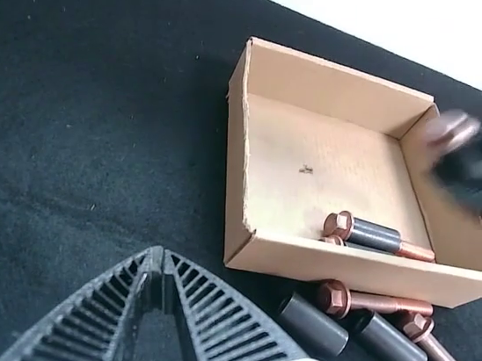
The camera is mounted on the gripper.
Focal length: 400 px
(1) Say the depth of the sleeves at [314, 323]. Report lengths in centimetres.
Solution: 26.5 cm
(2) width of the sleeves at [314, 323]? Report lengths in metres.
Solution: 0.022 m
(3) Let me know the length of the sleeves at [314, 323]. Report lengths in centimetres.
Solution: 4.8 cm
